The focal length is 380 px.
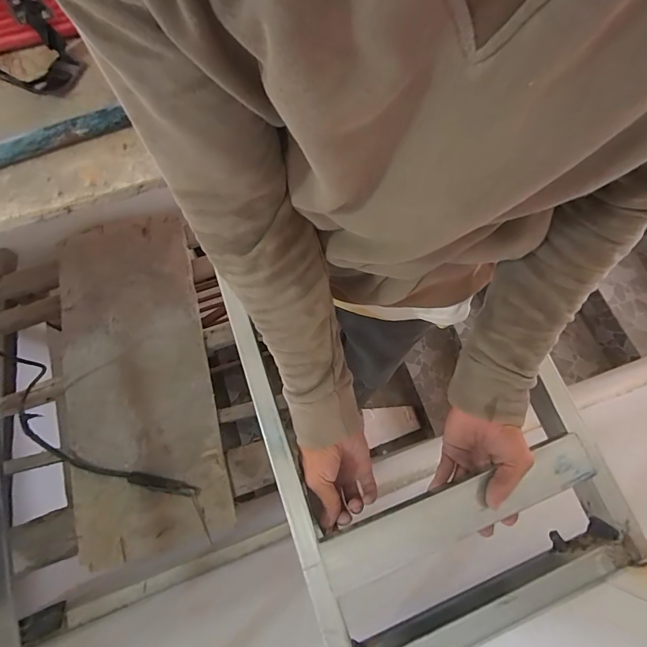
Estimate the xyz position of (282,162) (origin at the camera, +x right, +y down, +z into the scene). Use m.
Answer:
(-0.033, -0.129, 0.308)

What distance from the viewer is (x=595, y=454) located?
0.459 metres

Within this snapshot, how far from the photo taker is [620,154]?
8.34 inches

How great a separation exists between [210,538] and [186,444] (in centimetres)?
27.3

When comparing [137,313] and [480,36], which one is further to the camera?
[137,313]

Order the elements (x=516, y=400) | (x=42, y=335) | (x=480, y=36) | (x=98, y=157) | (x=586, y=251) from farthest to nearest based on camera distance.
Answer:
1. (x=42, y=335)
2. (x=98, y=157)
3. (x=516, y=400)
4. (x=586, y=251)
5. (x=480, y=36)

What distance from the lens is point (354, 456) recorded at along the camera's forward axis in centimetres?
46.7

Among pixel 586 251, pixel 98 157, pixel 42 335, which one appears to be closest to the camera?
pixel 586 251

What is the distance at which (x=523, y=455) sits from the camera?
0.416 meters

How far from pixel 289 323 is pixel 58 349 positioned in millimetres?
1704

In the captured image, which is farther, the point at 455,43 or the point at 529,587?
the point at 529,587

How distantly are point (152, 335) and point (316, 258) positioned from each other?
42.41 inches

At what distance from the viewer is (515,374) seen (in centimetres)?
40.0

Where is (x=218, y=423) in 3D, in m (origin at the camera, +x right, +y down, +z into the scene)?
(-0.329, 0.312, 1.193)

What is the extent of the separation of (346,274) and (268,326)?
11.3 centimetres

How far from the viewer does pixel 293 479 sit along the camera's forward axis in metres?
0.437

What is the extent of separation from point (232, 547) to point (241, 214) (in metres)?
1.205

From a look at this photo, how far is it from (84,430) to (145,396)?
189 mm

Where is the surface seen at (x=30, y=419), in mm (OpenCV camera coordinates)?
(-823, 270, 1074)

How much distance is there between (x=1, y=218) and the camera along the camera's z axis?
1.568 feet

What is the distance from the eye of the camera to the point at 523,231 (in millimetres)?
330

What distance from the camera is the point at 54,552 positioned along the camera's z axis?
40.95 inches
